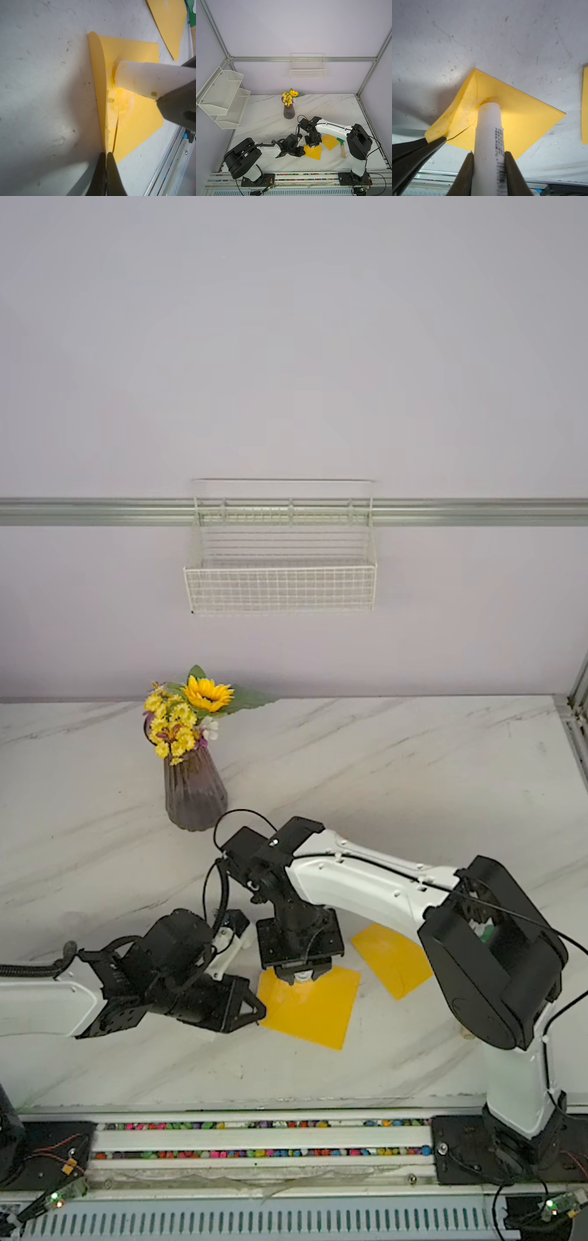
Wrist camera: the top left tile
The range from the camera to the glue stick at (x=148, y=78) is 0.074 m.
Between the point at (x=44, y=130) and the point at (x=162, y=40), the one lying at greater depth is the point at (x=162, y=40).
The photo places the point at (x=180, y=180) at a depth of 0.243 m.
